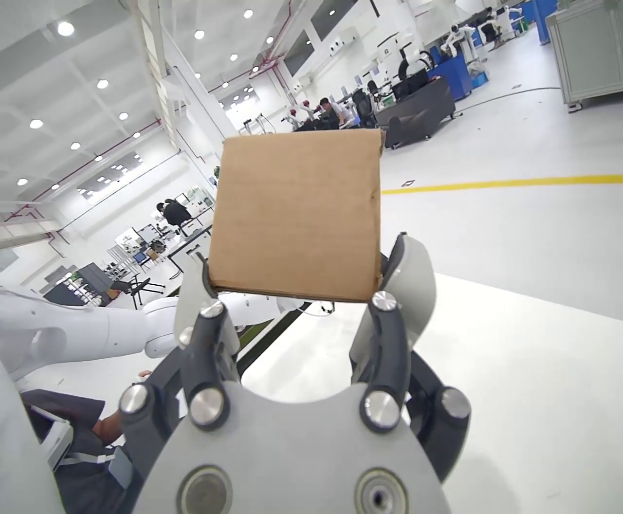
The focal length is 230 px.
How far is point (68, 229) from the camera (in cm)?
517.7
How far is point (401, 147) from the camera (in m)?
3.324
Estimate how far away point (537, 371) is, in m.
0.336
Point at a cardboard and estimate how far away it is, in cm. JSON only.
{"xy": [297, 227], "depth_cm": 10.0}
